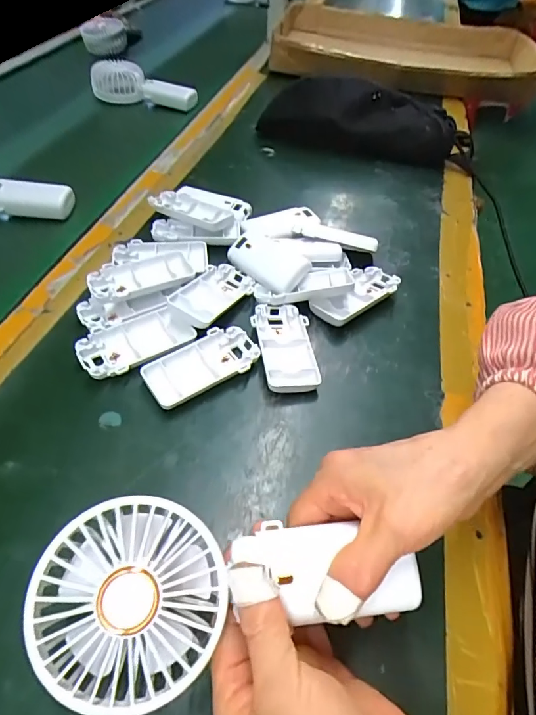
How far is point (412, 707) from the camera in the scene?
23.1 cm

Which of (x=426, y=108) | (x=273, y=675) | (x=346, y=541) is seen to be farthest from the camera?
(x=426, y=108)

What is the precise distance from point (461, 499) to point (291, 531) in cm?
8.5

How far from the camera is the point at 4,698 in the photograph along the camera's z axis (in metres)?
0.23

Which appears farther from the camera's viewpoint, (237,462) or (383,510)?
(237,462)

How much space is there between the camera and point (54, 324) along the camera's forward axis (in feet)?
1.28

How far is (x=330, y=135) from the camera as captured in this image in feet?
2.10

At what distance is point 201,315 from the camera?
386 mm

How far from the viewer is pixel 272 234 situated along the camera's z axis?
0.48 m

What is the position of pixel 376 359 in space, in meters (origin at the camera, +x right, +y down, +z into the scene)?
(0.097, 0.002, 0.390)

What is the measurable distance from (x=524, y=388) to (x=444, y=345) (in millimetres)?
166

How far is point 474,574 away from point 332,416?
0.14 metres

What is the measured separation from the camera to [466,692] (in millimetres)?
235

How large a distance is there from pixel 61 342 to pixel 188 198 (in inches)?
9.57

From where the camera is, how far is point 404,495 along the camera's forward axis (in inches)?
7.92

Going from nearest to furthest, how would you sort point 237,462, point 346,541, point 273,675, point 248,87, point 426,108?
point 273,675
point 346,541
point 237,462
point 426,108
point 248,87

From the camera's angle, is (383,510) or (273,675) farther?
(383,510)

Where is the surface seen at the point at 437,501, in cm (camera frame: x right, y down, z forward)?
(7.8, 6.6, 19.9)

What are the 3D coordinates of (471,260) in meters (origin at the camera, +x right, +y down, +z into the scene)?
(0.229, -0.109, 0.489)

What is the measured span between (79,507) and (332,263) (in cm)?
31.7

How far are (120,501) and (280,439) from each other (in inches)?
5.76

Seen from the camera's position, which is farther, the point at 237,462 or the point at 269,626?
the point at 237,462

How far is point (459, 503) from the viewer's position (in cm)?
20.1
